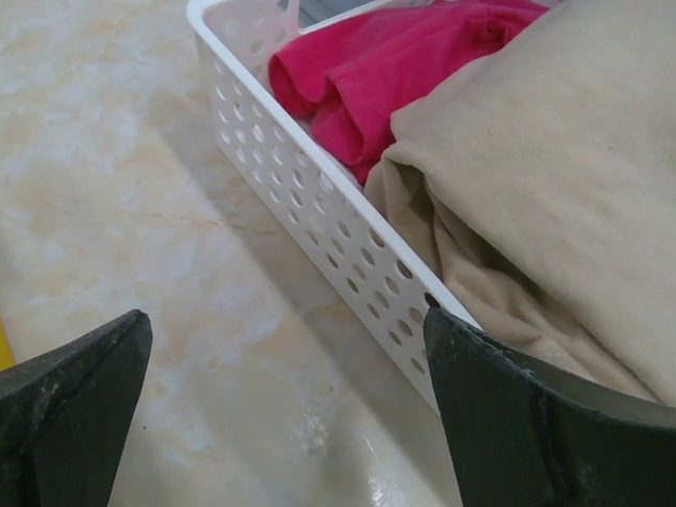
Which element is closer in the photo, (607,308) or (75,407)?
(75,407)

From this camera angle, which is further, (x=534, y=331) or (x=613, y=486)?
(x=534, y=331)

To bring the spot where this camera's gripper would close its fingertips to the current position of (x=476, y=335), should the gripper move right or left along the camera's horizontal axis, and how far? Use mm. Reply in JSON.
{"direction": "right", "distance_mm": 52}

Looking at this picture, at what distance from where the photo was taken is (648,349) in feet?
0.48

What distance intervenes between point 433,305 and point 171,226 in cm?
14.4

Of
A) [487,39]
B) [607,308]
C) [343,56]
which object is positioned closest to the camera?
[607,308]

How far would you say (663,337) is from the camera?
148 mm

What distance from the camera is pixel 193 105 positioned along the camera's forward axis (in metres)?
0.27

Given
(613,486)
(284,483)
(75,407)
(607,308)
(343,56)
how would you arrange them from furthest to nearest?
(343,56)
(284,483)
(607,308)
(75,407)
(613,486)

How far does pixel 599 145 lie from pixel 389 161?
0.218 ft

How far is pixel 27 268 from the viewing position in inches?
8.20

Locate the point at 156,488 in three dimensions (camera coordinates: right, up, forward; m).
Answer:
(-0.074, -0.096, 0.179)

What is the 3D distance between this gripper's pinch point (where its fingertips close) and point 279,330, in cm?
7.4

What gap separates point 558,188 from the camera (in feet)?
0.48

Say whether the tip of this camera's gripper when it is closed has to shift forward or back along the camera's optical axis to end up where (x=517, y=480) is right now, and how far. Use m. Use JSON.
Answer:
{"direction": "back", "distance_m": 0.057}

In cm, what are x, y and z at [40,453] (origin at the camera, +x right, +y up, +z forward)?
(-5.5, -3.7, 7.9)

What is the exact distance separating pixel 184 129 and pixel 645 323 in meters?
0.24

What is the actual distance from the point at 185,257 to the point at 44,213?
0.252 ft

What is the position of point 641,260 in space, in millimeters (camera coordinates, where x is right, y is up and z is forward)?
(94, -2, 150)

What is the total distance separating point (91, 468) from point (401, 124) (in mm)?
155

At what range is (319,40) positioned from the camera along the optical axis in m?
0.24

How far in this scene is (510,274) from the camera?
153 mm

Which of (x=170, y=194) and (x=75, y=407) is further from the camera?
(x=170, y=194)

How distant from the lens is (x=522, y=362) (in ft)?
0.34

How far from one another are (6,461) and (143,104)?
23.9 cm

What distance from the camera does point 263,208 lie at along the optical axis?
248mm

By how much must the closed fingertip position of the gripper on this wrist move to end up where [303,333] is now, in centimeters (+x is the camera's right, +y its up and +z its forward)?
(-0.1, -1.7, 7.3)
